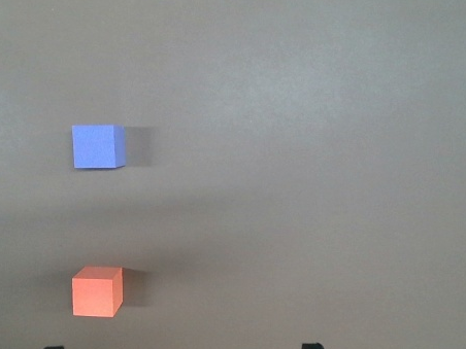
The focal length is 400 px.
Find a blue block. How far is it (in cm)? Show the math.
Location: (99, 145)
Endpoints: (98, 126), (98, 168)
Apparent size = 168 - 126 = 42 px
Physical size: about 5.9 cm
Distance = focal length * physical size / apparent size = 400 * 5.9 / 42 = 56.2 cm
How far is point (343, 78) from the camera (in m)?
0.59
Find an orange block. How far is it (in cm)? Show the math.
Location: (97, 284)
Endpoints: (72, 291), (122, 291)
Apparent size = 122 - 72 = 50 px
Physical size: about 7.5 cm
Distance = focal length * physical size / apparent size = 400 * 7.5 / 50 = 60.0 cm
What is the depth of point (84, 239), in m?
0.65
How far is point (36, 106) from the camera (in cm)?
61.8
